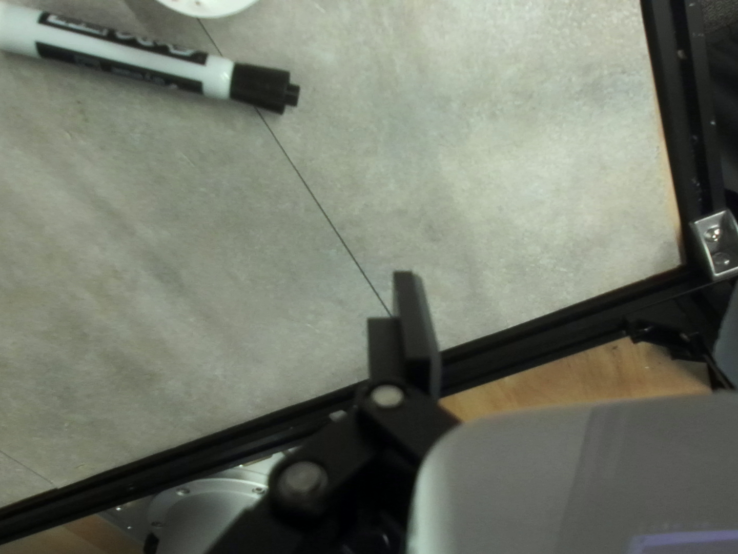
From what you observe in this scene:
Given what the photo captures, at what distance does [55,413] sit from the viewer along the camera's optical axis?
0.35 m

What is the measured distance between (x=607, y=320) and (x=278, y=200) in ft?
0.60

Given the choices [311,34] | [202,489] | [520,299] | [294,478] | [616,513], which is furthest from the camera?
[202,489]

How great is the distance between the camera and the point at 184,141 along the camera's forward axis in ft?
0.81

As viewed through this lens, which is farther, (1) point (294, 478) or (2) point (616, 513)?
(1) point (294, 478)

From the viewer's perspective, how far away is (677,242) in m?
0.29

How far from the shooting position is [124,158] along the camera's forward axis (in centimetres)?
24.9

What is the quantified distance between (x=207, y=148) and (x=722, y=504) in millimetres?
231

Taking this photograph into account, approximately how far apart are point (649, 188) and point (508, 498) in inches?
9.63

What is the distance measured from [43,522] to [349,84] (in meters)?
0.38

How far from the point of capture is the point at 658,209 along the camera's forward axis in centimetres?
27.7

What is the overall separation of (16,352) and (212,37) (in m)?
0.21

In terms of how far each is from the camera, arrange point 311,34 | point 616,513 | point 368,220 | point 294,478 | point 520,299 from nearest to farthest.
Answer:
point 616,513 < point 294,478 < point 311,34 < point 368,220 < point 520,299

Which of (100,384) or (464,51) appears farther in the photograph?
(100,384)

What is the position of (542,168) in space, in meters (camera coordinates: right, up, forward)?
(0.082, 0.051, 0.262)

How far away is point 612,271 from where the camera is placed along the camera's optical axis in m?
0.30

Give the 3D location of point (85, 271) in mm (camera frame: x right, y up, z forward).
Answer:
(-144, 3, 283)

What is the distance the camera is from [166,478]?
402 mm

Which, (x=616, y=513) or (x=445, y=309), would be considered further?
(x=445, y=309)

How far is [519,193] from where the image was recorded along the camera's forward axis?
269 mm

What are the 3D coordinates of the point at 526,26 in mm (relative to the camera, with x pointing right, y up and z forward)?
(64, 102, 224)

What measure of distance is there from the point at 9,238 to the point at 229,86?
0.14 m

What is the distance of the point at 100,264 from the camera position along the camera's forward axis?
28.1 centimetres
